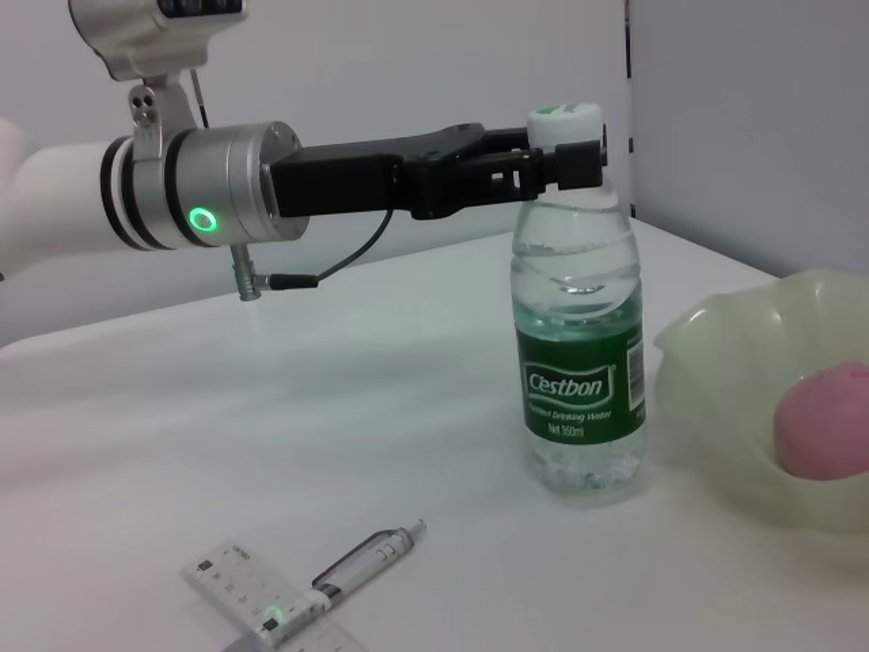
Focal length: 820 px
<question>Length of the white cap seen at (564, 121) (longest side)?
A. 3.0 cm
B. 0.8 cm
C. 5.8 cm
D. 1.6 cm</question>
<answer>A.</answer>
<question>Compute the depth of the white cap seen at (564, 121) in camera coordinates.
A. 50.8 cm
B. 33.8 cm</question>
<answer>B.</answer>
